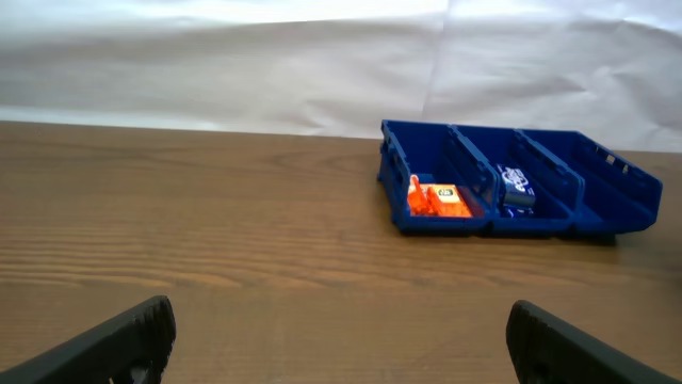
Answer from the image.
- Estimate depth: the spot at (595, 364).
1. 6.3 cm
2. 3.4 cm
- 1.
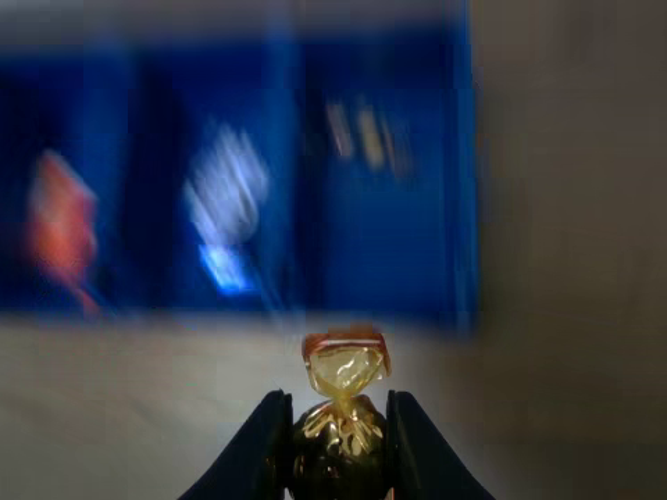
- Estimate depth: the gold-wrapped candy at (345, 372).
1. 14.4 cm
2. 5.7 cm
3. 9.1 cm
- 3.
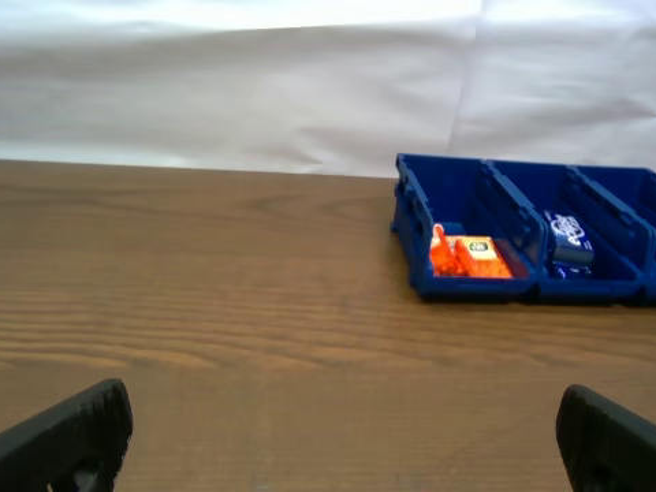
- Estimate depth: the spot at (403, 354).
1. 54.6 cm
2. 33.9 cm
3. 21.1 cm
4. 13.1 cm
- 2.
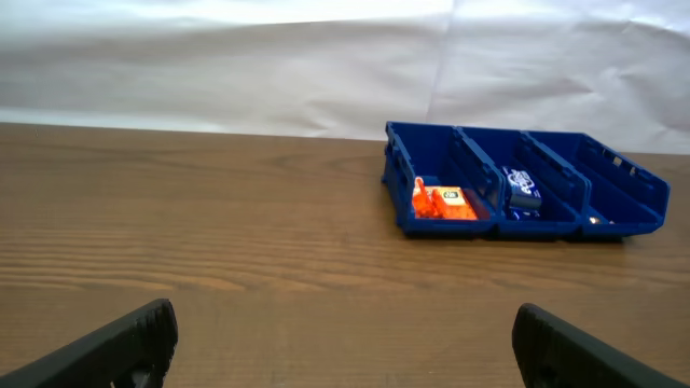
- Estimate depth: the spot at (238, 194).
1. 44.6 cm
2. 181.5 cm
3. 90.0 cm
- 1.
